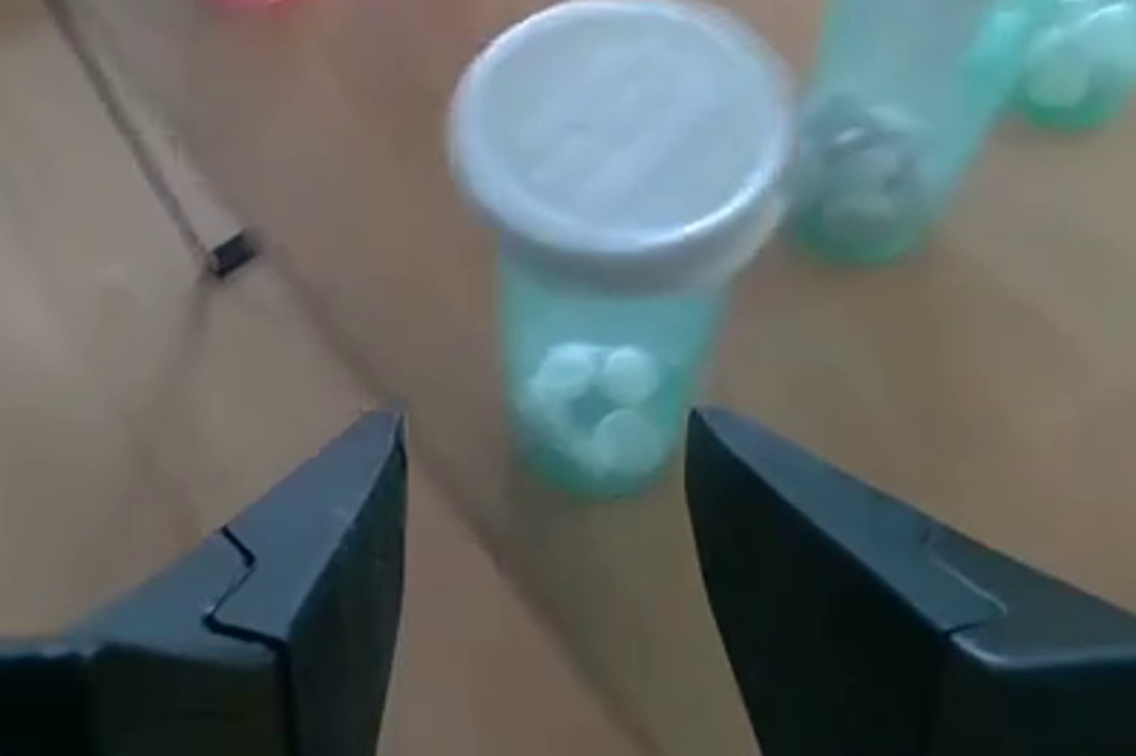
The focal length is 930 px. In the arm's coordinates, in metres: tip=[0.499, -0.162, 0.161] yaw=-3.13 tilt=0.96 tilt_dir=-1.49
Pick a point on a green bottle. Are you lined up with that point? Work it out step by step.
Green bottle: pixel (619, 240)
Going straight down, the gripper lands at: (562, 442)
Gap right in the image ≈ 0.006 m
Gap up in the image ≈ 0.002 m
Image right, in the arm's axes = (cos(yaw), sin(yaw)) = (cos(-3.13), sin(-3.13)) = (-1.000, -0.012)
Image up, in the arm's axes = (-sin(yaw), cos(yaw)) = (0.012, -1.000)
Move = gap right * image right + gap up * image up = 0.006 * (-1.000, -0.012) + 0.002 * (0.012, -1.000) = (-0.006, -0.002) m
Goal = tip + move = (0.499, -0.162) + (-0.006, -0.002) = (0.493, -0.164) m
Distance to move = sqrt((-0.006)^2 + (-0.002)^2) = 0.006 m
Lined up (within 0.02 m)? 0.006 < 0.02, so yes
